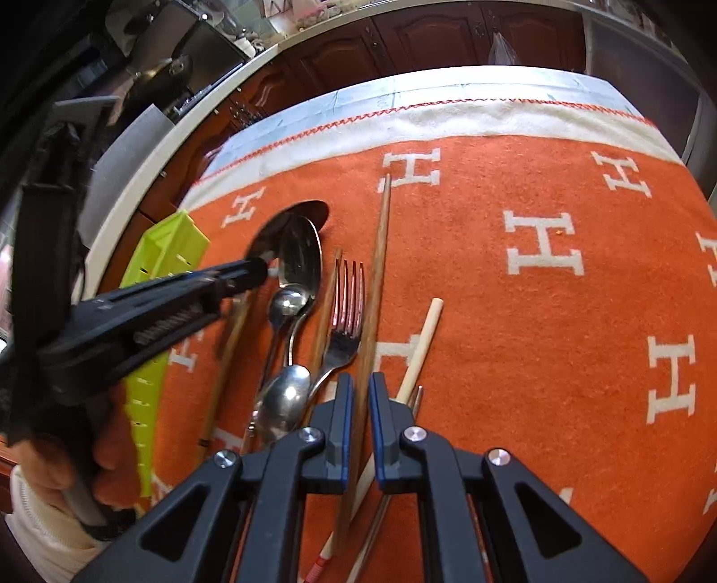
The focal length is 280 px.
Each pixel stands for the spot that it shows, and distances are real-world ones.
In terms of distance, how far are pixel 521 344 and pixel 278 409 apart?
0.127m

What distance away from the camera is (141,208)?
36.4 cm

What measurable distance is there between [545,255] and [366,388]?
0.118 metres

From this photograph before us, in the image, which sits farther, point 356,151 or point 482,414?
point 356,151

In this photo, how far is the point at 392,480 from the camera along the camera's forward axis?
6.7cm

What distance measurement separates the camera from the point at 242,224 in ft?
0.785

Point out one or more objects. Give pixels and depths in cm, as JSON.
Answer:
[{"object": "dark chopstick", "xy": [379, 251], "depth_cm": 16.0}, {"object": "large steel spoon", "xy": [298, 256], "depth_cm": 16.6}]

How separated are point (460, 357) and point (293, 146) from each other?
284mm

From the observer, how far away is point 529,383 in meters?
0.104

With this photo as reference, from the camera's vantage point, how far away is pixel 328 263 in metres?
0.175

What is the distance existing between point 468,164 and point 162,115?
2.162 ft

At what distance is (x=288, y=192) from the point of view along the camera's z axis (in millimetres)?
230

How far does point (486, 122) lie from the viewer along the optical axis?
17.6 cm

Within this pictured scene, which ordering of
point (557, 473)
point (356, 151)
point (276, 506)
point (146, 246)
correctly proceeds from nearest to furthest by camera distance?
point (276, 506), point (557, 473), point (356, 151), point (146, 246)

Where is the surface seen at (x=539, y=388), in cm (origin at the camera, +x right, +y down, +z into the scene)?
(8.2, 3.6, 10.1)

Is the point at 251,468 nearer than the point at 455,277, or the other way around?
the point at 251,468

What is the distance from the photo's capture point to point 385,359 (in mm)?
136

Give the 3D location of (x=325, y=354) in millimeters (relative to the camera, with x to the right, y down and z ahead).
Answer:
(-18, 25, 146)
